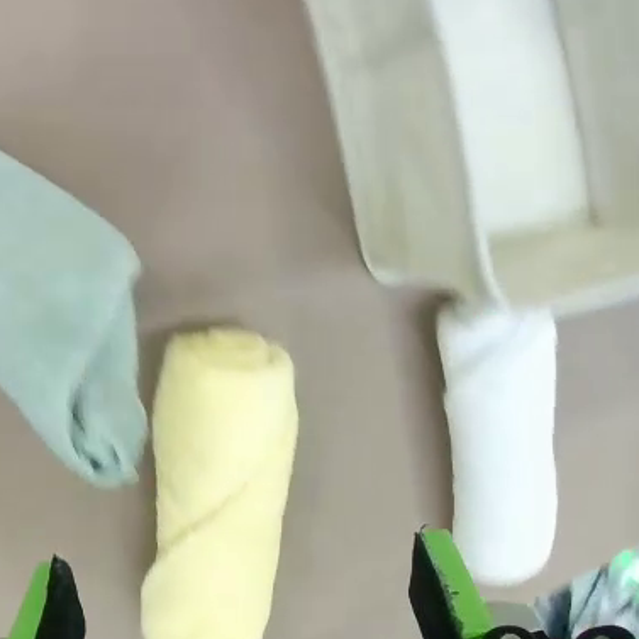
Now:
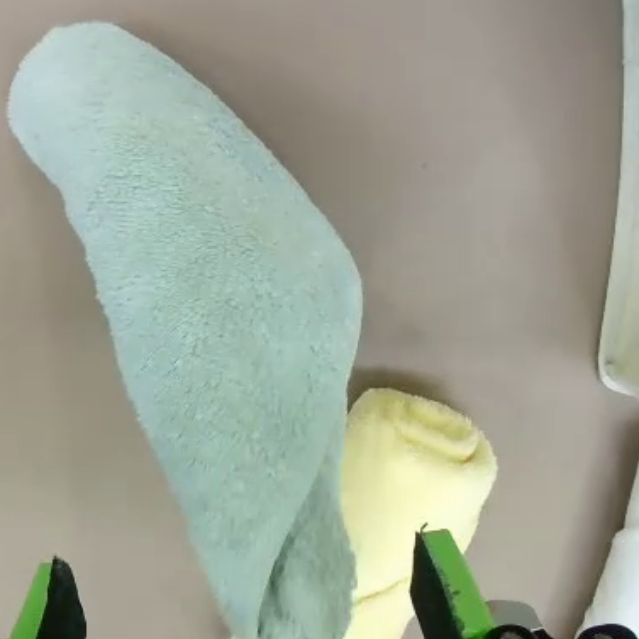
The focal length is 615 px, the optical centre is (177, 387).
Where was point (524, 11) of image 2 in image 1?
[222, 11]
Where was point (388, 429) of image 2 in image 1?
[193, 358]
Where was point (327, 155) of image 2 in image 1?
[93, 170]
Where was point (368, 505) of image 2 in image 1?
[196, 422]
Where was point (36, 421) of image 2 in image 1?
out of view
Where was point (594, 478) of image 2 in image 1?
[405, 361]
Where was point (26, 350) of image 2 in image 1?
out of view
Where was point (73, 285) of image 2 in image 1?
out of view
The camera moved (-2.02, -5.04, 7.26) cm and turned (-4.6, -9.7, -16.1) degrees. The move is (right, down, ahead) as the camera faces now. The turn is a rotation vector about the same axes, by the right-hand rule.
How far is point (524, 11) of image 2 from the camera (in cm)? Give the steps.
Same point in image 1: (222, 11)
Lens distortion: too large to triangulate
Estimated depth ≈ 22.1 cm
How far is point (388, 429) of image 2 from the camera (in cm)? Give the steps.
Same point in image 1: (193, 358)
Lens distortion: too large to triangulate
Estimated depth ≈ 25.9 cm
